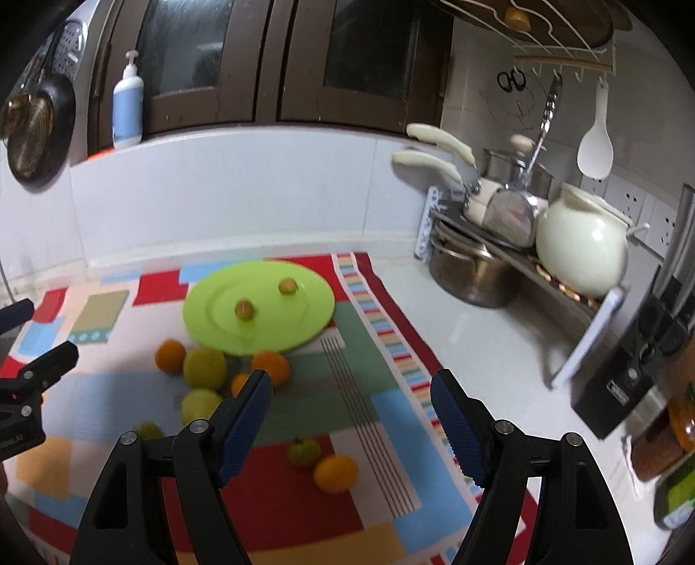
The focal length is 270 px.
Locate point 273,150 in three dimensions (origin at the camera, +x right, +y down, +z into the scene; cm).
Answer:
(-12.9, -24.5, 38.1)

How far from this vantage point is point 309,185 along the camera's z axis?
439mm

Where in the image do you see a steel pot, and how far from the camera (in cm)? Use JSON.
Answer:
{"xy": [474, 274], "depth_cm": 42.5}

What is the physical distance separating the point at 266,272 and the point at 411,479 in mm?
370

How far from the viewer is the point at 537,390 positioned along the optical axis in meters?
0.295

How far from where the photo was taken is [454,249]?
0.430 meters

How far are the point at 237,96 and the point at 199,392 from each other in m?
0.477

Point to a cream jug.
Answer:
(582,248)

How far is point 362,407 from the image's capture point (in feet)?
0.863

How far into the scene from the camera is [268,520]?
6.01 inches

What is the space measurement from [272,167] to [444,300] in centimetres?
37.8

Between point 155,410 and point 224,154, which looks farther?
point 224,154

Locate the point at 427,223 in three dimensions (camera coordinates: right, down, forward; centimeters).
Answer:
(15.7, -15.5, 52.1)

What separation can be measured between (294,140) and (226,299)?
28.1 centimetres

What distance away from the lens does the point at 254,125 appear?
0.394 metres

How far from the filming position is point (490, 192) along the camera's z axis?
14.82 inches

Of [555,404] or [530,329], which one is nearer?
[555,404]

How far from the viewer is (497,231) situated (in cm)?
37.4
